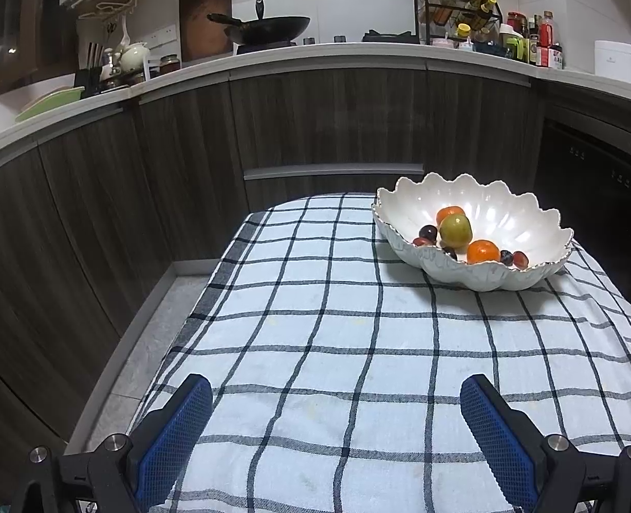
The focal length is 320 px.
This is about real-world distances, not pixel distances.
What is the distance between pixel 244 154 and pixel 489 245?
833 millimetres

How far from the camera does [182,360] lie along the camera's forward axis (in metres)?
0.283

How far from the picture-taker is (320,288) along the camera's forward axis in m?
0.372

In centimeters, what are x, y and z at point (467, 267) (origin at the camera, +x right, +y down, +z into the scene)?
(15.3, 0.9, 29.3)

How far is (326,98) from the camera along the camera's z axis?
862mm

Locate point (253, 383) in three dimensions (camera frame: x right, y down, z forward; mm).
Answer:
(-57, 112, 262)

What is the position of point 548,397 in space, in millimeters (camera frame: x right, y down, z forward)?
(208, 121, 204)

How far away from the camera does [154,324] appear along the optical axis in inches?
40.74

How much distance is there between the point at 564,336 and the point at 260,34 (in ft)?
4.004

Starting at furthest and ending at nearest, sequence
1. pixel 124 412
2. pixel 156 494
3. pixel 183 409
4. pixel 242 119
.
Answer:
pixel 242 119, pixel 124 412, pixel 183 409, pixel 156 494

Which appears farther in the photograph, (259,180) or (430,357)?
(259,180)

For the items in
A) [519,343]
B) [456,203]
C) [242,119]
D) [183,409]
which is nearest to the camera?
[183,409]

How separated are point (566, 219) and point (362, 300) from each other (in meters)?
0.784

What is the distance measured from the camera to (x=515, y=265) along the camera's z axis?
0.367 m

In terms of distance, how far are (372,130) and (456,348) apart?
790 millimetres

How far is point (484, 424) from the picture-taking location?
7.9cm

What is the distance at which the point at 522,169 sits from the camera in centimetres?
89.2

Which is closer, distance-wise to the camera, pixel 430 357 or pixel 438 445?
pixel 438 445

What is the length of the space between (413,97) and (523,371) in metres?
0.843

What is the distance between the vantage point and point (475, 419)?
8.7 cm

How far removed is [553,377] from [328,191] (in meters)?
0.888

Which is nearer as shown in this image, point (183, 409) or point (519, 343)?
point (183, 409)

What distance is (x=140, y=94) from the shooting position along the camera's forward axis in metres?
0.857
